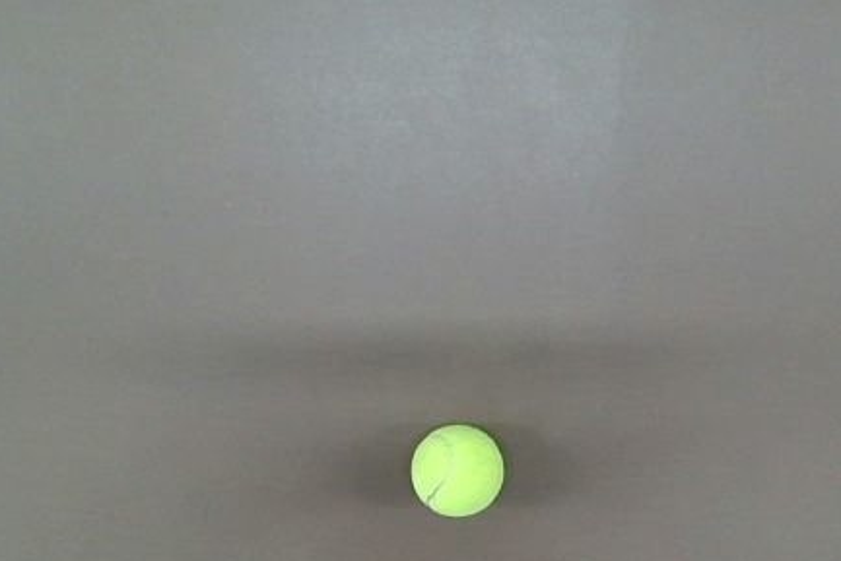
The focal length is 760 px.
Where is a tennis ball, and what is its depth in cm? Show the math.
Pixel: (459, 464)
Endpoints: (412, 470), (504, 470)
Size in pixels = 504 - 412 = 92 px
True size ≈ 6.2 cm
Distance from the camera = focal length × true size / size in pixels = 760 × 6.2 / 92 = 51.2 cm
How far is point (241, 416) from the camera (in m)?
0.568
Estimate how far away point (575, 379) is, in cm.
56.1
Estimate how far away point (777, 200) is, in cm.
53.0
